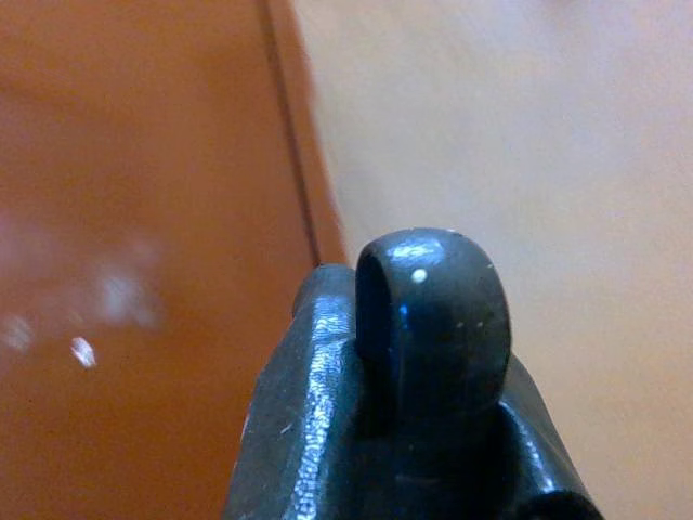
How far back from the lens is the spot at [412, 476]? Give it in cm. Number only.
5.8
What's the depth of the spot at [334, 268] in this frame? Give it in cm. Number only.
9.0
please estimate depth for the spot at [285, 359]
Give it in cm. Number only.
6.5
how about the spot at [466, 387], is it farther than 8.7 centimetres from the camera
no
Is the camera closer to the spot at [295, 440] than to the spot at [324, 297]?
yes
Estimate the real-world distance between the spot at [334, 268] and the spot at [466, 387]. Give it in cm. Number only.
4.1
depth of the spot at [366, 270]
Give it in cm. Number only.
6.0
